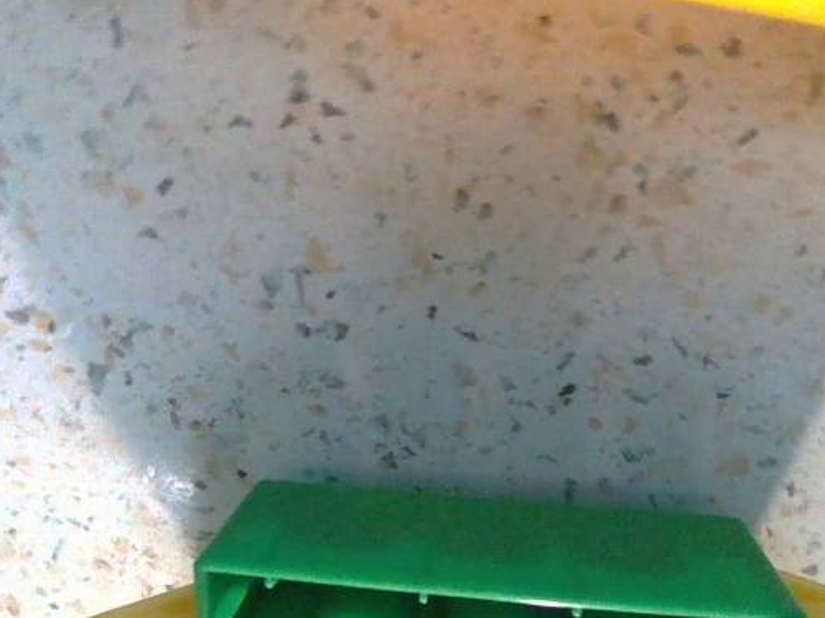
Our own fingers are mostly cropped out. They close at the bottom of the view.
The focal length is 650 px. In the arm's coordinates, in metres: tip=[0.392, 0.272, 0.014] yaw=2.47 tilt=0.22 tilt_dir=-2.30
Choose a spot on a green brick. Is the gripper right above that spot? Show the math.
Green brick: at (494, 599)
Going straight down, the gripper lands at: (489, 605)
Gap right in the picture ≈ 0.001 m
Gap up in the picture ≈ 0.017 m
Picture right, in the arm's axes = (cos(yaw), sin(yaw)) = (cos(2.47), sin(2.47)) = (-0.783, 0.622)
Picture up, in the arm's axes = (-sin(yaw), cos(yaw)) = (-0.622, -0.783)
Move = gap right * picture right + gap up * picture up = 0.001 * (-0.783, 0.622) + 0.017 * (-0.622, -0.783) = (-0.011, -0.013) m
Goal = tip + move = (0.392, 0.272) + (-0.011, -0.013) = (0.381, 0.259) m
Distance to move = sqrt((-0.011)^2 + (-0.013)^2) = 0.017 m
Lined up (within 0.02 m)? 0.017 < 0.02, so yes
